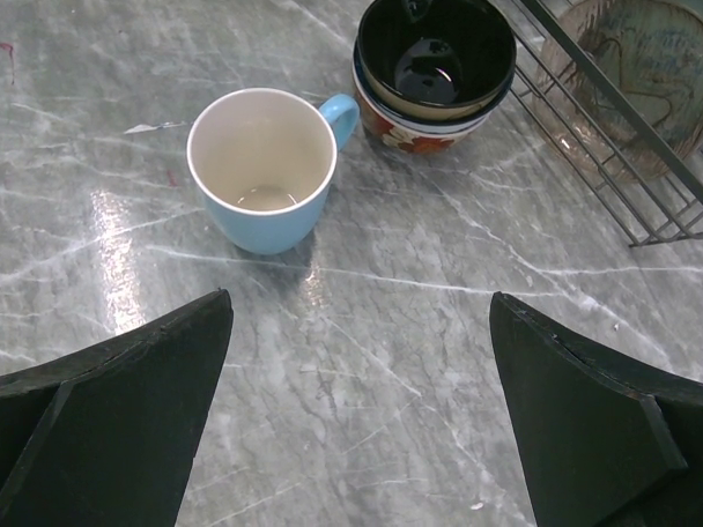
If the gripper sweeps from the far left of the camera view to the far right, does it pass the light blue mug before or after passing its current position?
Answer: before
If the gripper's shell got scuffed by the light blue mug, which side, right or left in the camera's view, would the scuff most likely be on?
Answer: left
